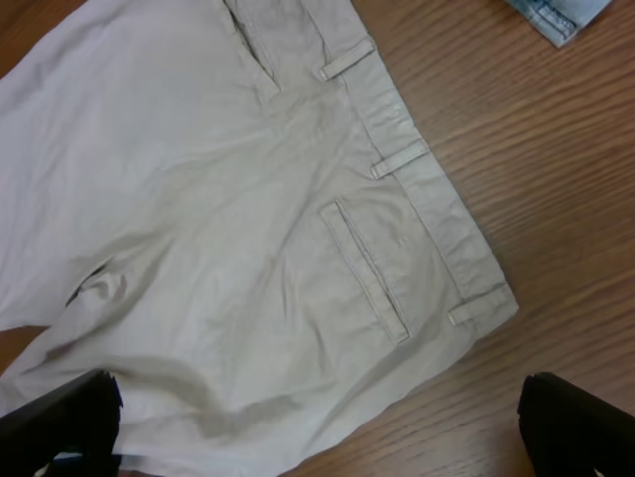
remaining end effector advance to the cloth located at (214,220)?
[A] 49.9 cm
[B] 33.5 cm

[B] 33.5 cm

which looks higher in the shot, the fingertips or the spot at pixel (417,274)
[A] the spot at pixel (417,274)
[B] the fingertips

[A] the spot at pixel (417,274)

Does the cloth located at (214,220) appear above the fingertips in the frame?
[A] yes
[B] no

[A] yes

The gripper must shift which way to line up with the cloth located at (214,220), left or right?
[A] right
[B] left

[B] left

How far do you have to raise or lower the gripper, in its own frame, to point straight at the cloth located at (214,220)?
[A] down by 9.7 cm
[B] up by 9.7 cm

[A] down by 9.7 cm

